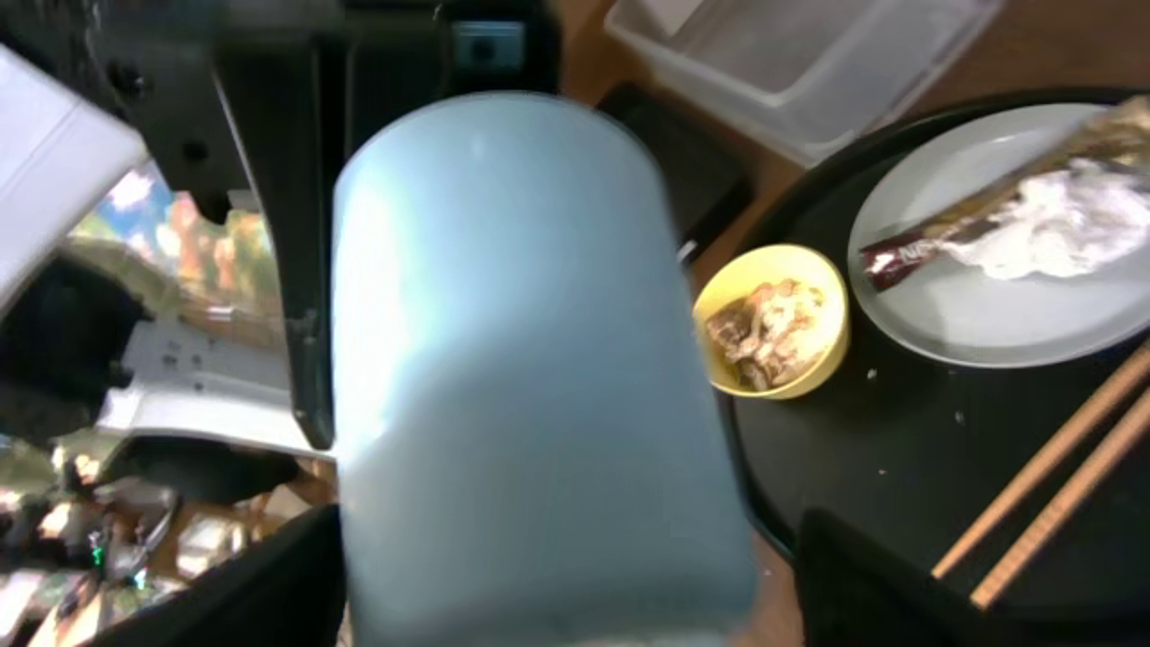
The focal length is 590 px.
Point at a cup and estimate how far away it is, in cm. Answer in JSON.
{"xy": [530, 360], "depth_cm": 7.9}
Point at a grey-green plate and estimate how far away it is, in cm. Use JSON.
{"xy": [1005, 295], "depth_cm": 37.3}
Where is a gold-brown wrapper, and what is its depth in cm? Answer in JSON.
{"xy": [953, 234], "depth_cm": 38.1}
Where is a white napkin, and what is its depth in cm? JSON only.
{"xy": [1077, 212], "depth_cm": 33.5}
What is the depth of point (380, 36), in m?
0.120
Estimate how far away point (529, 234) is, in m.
0.087
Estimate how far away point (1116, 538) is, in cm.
29.6
